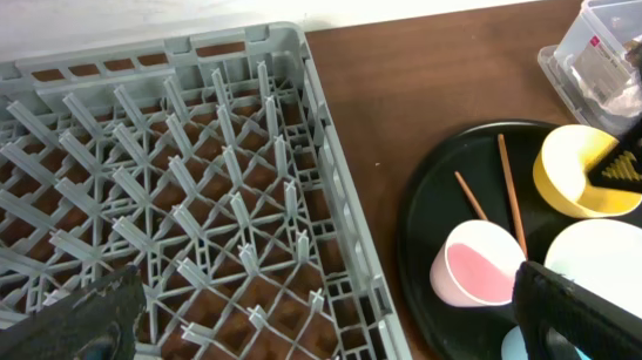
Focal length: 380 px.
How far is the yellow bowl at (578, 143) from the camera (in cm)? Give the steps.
Real span ≈ 11.8 cm
Edges: (559, 127), (601, 216)
Apparent span = √((601 - 559)² + (216 - 127)²) = 98 px
Depth = focal length × real span / apparent span = 380 × 11.8 / 98 = 45.8 cm
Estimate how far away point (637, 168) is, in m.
0.289
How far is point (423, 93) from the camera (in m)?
0.559
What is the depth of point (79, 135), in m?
0.469
